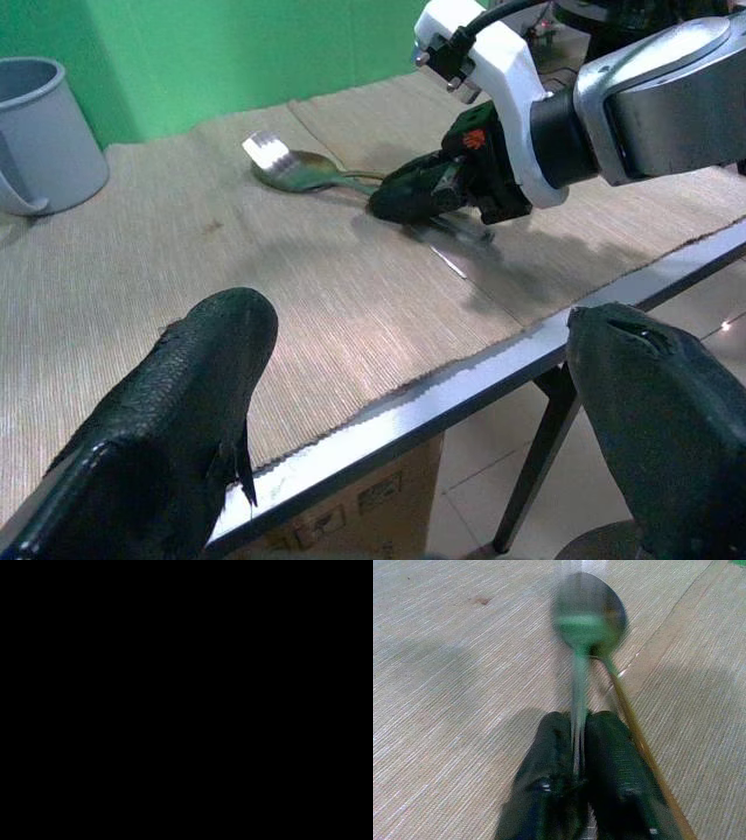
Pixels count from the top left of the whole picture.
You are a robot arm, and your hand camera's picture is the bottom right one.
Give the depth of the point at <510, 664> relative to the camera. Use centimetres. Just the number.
12.3

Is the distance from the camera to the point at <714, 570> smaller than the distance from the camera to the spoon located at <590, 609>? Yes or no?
No

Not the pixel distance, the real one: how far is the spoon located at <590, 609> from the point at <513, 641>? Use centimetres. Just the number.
4.5

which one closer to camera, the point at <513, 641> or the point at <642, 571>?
point at <513, 641>

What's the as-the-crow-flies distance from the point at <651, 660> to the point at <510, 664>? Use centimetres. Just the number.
7.6

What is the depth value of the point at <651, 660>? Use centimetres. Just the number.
12.7

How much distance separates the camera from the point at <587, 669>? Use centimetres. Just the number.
12.3

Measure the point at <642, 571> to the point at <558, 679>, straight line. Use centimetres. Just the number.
11.4

